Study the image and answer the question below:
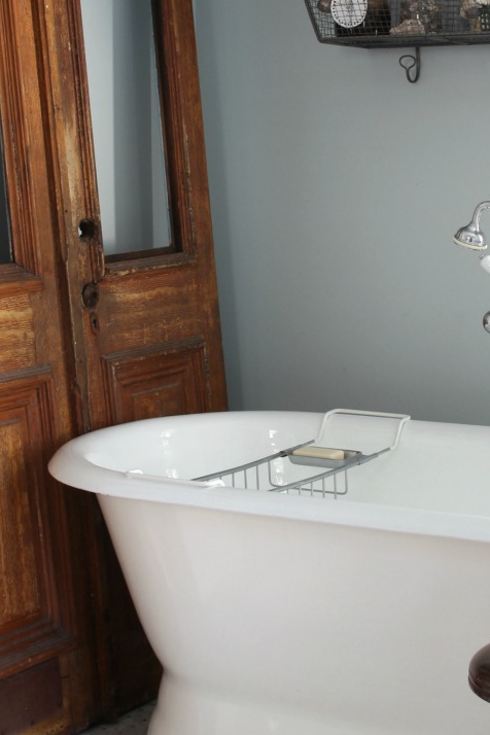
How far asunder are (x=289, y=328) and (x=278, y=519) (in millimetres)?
1132

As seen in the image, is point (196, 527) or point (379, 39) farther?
point (379, 39)

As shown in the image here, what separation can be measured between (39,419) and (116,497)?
1.21 ft

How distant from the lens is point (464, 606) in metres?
2.43

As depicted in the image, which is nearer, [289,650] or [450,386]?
[289,650]

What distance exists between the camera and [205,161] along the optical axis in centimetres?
353

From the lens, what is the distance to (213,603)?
269 cm

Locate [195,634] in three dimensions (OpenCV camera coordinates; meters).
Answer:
(-0.09, 0.49, 2.74)

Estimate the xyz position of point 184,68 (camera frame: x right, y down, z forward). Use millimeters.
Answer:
(-141, -702, 3457)

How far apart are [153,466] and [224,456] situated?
0.60ft

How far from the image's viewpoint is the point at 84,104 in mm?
3128

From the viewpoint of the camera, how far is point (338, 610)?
8.39 feet

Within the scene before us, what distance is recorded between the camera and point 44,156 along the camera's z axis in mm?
3051

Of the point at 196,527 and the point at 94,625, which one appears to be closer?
the point at 196,527

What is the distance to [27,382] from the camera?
2990 mm

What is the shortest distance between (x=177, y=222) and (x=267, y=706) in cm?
123

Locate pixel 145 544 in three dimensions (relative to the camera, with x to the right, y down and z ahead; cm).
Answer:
(-18, 32, 273)

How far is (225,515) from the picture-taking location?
2609 millimetres

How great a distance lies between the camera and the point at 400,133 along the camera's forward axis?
134 inches

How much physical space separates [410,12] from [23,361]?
3.58 feet

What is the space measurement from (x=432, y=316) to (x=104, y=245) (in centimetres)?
77
